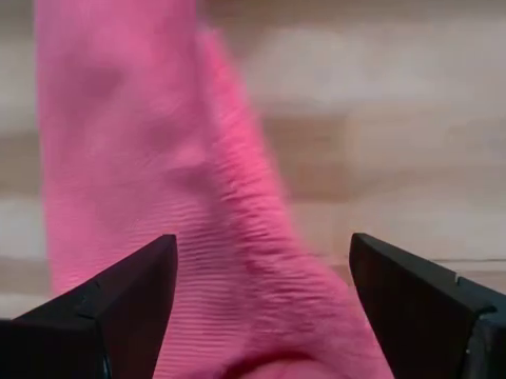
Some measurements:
With 29 mm more along my pointing direction, would I still be short of the pink cloth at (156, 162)?
A: Yes B: No
=> A
What side-to-side motion aligns the claw with the pink cloth?
A: right by 44 mm B: left by 44 mm
=> B
Report the pink cloth's offset above or below the gripper's aim line in the gripper's own frame. Roughly is fine.
=> up by 15 mm
